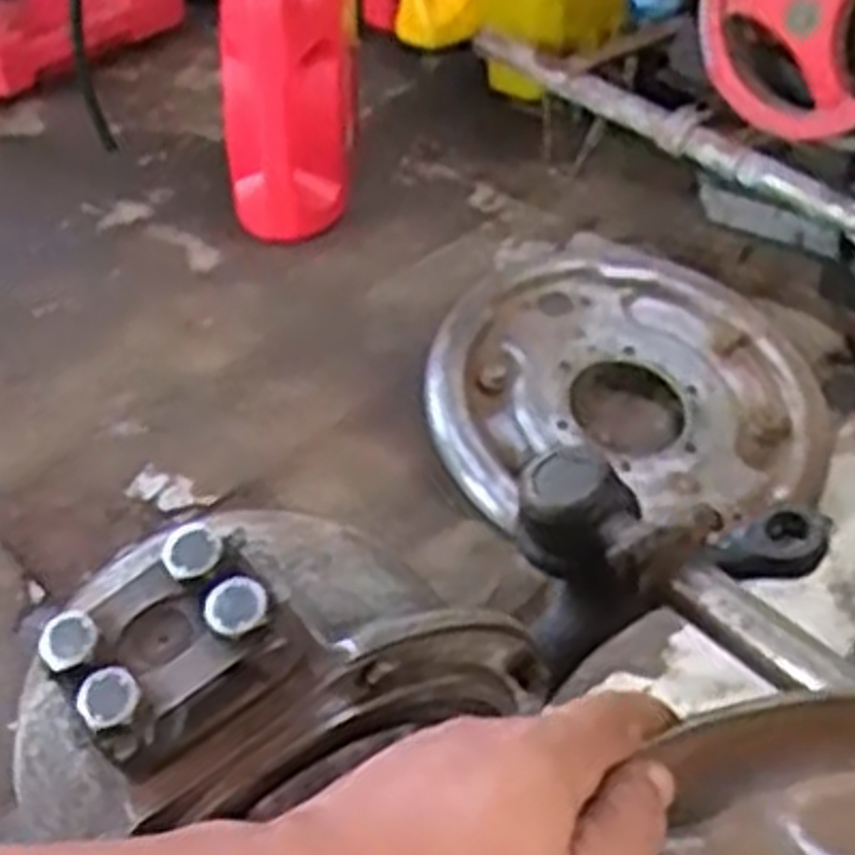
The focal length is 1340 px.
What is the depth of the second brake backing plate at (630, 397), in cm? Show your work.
Endpoints: (423, 385), (822, 387)
Physical span ≈ 30.7 cm
Apparent span = √((822 - 423)² + (387 - 385)²) = 399 px
Depth = focal length · physical span / apparent span = 1340 · 30.7 / 399 = 103.1 cm
